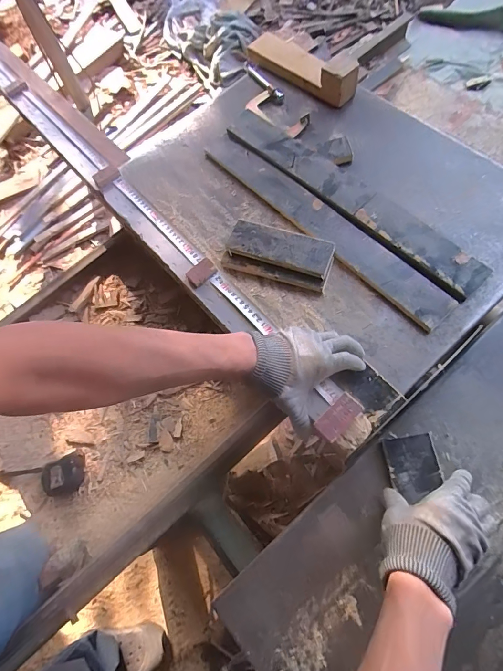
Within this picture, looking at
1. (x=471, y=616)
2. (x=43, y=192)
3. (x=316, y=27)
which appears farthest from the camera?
(x=316, y=27)

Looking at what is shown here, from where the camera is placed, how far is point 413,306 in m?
0.564

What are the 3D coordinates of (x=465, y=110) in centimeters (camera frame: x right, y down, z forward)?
(47.1, -49.4, 81.0)

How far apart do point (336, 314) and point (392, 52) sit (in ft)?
2.487

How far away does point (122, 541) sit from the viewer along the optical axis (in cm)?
55.1

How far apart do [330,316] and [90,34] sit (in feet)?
7.375

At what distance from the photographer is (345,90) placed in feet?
2.394

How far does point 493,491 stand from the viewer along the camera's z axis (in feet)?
1.551

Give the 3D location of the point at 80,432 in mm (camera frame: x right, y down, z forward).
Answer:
(-307, 174, 663)

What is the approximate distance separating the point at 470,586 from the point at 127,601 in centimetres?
108.5

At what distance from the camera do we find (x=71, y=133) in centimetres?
74.0

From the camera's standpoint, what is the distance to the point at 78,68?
1841mm

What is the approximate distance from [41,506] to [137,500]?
18.3 cm

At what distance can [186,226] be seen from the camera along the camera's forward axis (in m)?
0.706

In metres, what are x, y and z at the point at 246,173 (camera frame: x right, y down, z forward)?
(-0.010, -0.312, 0.710)

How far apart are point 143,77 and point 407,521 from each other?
2.275 m

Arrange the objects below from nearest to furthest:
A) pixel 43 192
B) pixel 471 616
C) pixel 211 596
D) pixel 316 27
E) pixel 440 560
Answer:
1. pixel 440 560
2. pixel 471 616
3. pixel 211 596
4. pixel 43 192
5. pixel 316 27

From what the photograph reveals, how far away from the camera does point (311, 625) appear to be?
0.450m

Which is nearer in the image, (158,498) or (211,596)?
(158,498)

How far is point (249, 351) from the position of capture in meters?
0.440

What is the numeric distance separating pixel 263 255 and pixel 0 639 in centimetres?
63.6

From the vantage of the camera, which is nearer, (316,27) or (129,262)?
(129,262)

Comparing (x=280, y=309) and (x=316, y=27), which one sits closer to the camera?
(x=280, y=309)
